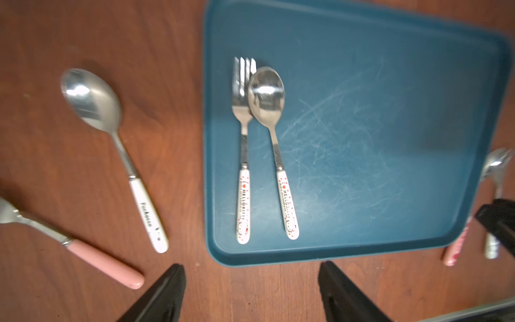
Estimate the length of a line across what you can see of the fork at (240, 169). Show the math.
Physical size ≈ 17.8 cm
Edges: (238, 241), (244, 59)
Size in the image = √((244 - 238)² + (241 - 59)²) = 182 px
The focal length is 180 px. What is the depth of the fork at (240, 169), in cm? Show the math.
Depth = focal length · physical size / size in the image = 180 · 17.8 / 182 = 17.6 cm
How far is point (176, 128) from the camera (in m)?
0.178
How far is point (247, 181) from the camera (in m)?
0.191
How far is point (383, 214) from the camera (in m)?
0.249
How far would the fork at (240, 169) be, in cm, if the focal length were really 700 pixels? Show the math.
Depth = focal length · physical size / size in the image = 700 · 17.8 / 182 = 68.5 cm
